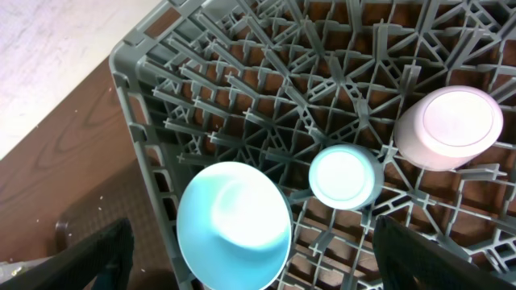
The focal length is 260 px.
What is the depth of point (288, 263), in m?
0.341
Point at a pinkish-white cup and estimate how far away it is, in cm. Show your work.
Position in the image: (448, 127)
Endpoints: (426, 95), (469, 159)
Size in pixels = sqrt((469 - 426)^2 + (159 - 95)^2) = 77 px
Physical size ≈ 5.9 cm
Distance from the camera = focal length * physical size / size in pixels = 260 * 5.9 / 77 = 19.9 cm
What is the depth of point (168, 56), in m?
0.454
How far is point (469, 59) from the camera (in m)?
0.281
